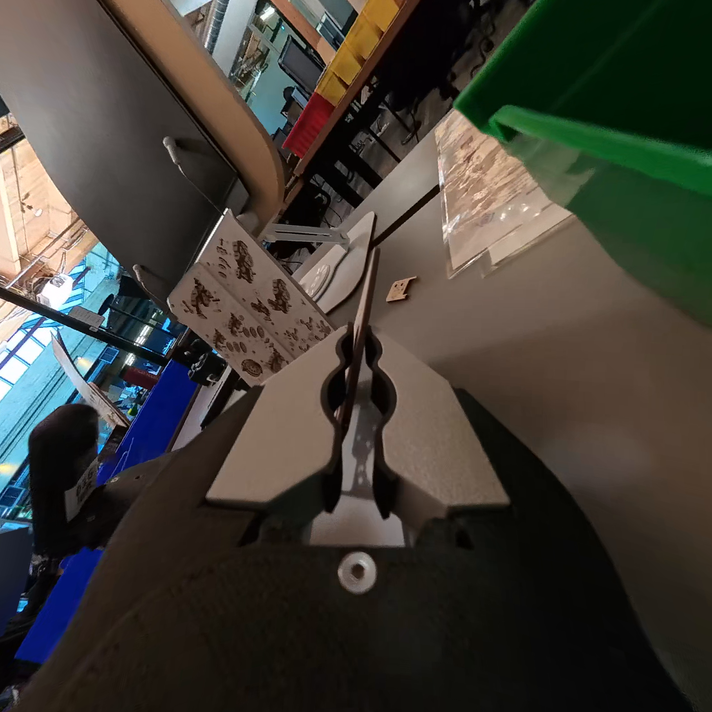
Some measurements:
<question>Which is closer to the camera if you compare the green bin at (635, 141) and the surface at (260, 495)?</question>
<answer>the green bin at (635, 141)</answer>
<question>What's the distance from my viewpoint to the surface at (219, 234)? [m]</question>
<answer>approximately 0.301 m</answer>
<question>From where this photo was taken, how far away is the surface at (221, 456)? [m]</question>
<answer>approximately 0.074 m</answer>
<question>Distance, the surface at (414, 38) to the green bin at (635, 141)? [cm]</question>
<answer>approximately 173.1 cm</answer>
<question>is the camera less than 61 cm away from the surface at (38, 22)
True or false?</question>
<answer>true</answer>
